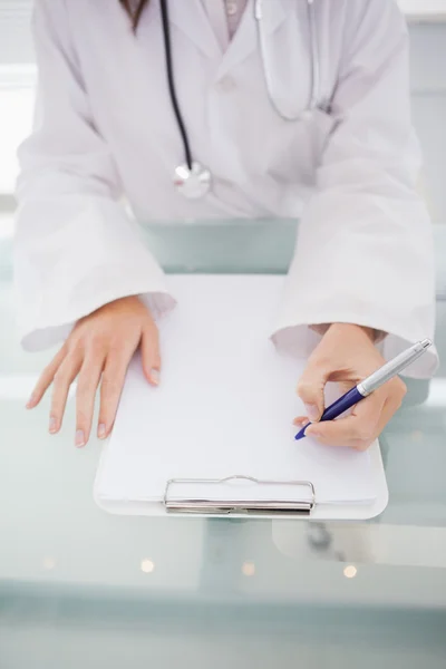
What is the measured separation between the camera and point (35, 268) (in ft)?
2.32

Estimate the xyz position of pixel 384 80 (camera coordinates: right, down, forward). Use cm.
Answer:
(21, -33, 75)

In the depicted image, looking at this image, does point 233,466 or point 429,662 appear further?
point 233,466

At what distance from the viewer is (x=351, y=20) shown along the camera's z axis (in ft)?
2.48

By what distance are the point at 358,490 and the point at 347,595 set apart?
80 mm

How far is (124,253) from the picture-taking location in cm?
70

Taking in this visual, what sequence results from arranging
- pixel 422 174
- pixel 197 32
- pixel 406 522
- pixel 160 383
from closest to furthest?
pixel 406 522 → pixel 160 383 → pixel 197 32 → pixel 422 174

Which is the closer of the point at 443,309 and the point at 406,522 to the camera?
the point at 406,522

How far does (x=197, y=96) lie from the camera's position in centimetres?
79

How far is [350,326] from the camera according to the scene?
2.01ft

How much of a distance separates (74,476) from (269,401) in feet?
0.63

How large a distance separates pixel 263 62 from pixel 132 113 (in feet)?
0.62

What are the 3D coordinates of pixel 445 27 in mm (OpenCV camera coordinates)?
(453, -625, 1188)

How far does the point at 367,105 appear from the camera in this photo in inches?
29.8

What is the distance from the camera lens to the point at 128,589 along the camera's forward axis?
1.49ft

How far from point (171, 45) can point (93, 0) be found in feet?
0.37

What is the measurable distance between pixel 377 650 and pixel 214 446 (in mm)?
198

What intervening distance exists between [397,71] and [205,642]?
2.28 feet

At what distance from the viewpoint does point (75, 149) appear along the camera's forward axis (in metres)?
0.80

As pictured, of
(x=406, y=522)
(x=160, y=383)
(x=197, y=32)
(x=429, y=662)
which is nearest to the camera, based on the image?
(x=429, y=662)

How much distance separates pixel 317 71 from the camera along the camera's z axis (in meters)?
0.77

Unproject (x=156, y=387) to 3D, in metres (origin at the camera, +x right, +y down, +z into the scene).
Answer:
(-0.07, 0.05, 0.58)

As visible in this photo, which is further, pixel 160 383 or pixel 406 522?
pixel 160 383
